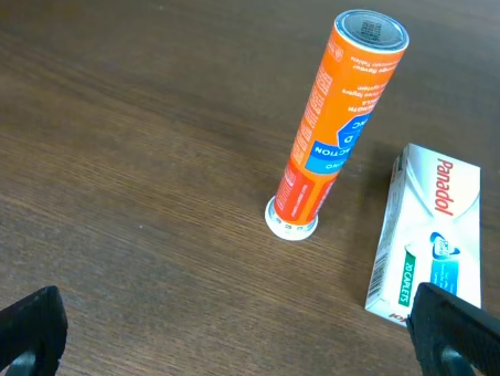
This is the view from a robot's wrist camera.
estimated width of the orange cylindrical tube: 3 centimeters
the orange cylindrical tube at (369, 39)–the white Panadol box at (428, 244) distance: 13 centimeters
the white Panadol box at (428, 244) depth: 21 centimeters
